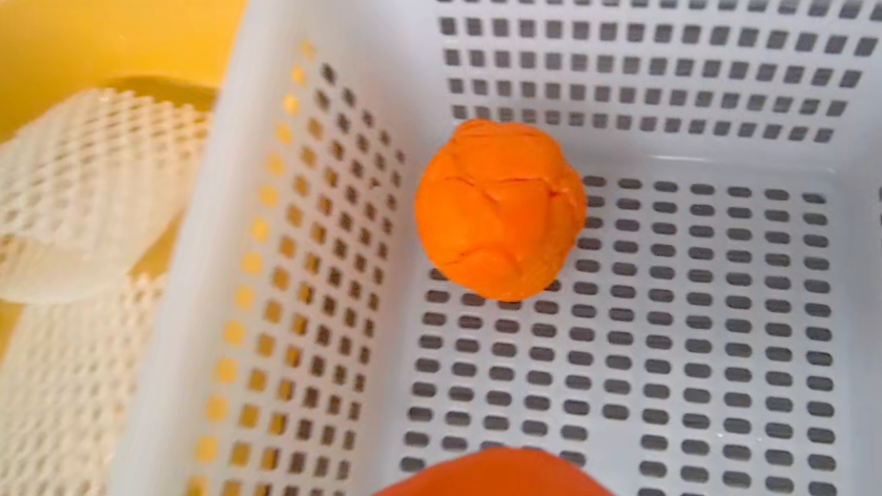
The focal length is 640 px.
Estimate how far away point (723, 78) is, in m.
0.256
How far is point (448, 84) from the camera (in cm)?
27.7
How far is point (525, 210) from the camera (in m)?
0.223
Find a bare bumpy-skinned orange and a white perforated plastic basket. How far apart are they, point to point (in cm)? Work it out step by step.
Bare bumpy-skinned orange: pixel (502, 201), depth: about 22.3 cm
White perforated plastic basket: pixel (871, 341), depth: about 25.6 cm
Offset across the image: about 15.4 cm
Depth offset = 25.6 - 22.3 = 3.3 cm
Total distance = sqrt(offset across the image^2 + depth offset^2) = sqrt(15.4^2 + 3.3^2) = 15.7 cm
